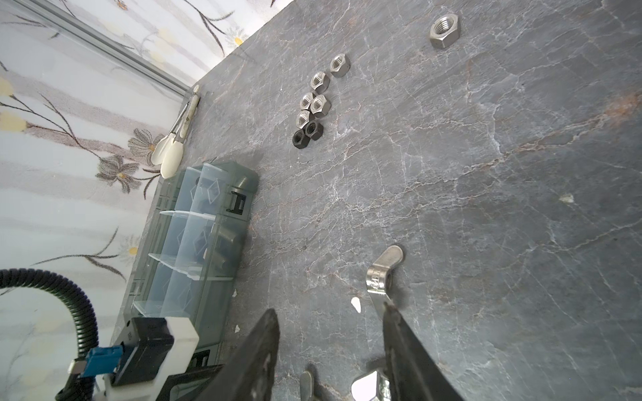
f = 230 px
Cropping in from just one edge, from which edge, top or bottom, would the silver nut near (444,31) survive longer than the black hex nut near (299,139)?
Bottom
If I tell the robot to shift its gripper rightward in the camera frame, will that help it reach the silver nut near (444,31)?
Yes
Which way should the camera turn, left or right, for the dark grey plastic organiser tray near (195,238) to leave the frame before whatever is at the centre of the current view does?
Right
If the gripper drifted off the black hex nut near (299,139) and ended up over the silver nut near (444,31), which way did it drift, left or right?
Right
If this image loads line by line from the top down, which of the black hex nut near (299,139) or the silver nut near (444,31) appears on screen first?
The silver nut
